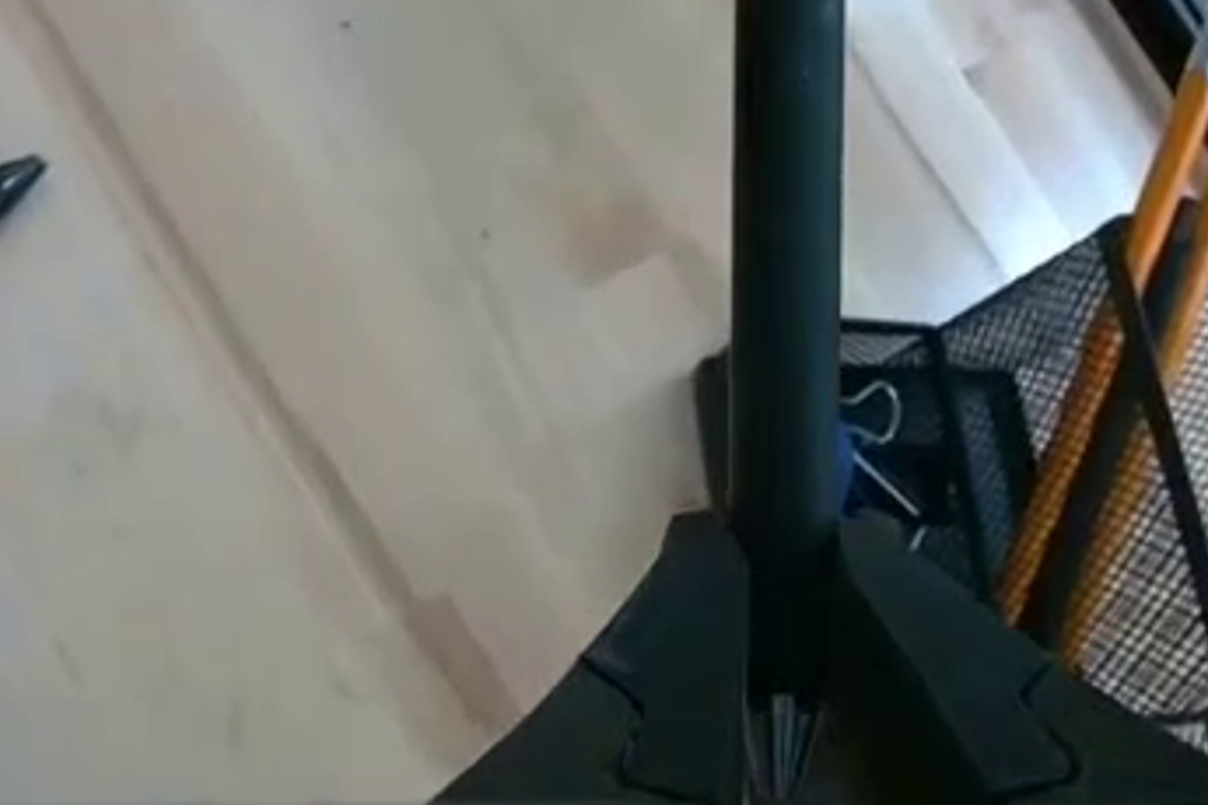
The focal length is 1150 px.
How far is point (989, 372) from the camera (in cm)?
31.1
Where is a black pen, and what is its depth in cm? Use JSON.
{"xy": [789, 551], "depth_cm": 10.7}
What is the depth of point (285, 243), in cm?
26.7
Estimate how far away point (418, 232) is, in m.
0.284
